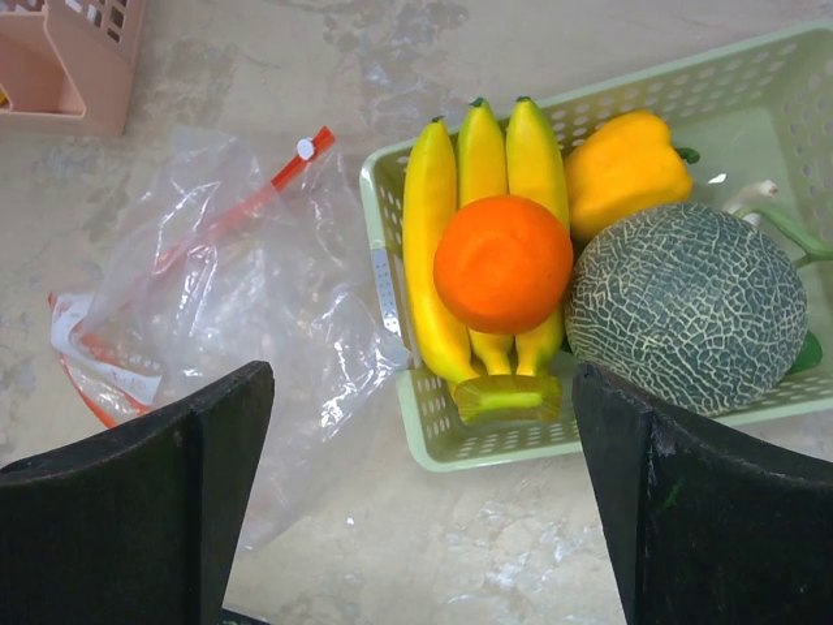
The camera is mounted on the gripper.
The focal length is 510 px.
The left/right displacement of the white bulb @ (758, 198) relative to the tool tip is 21.3 centimetres right.
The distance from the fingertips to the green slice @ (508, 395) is 11.6 centimetres.
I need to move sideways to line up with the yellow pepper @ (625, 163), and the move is 12.4 centimetres right.
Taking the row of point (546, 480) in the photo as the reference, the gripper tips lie above it.
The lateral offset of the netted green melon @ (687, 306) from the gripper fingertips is 12.3 centimetres right.
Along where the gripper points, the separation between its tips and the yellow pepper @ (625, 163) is 18.8 centimetres.
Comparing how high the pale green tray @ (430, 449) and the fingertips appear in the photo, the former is lower.
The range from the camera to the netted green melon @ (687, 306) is 23.5 centimetres.
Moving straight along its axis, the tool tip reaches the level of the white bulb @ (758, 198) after 17.9 centimetres.
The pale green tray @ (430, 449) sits 31.5 centimetres from the camera.
